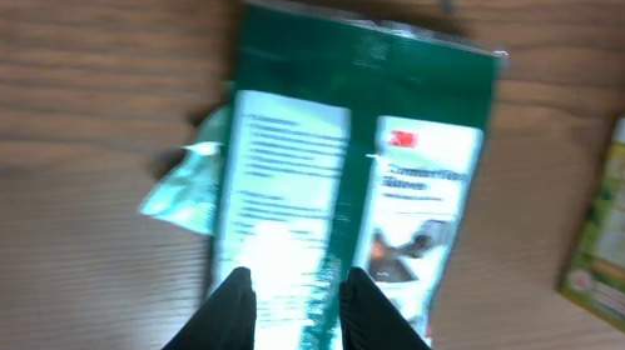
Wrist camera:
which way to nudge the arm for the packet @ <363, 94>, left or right right
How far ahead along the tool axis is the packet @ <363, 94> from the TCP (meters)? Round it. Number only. 0.12
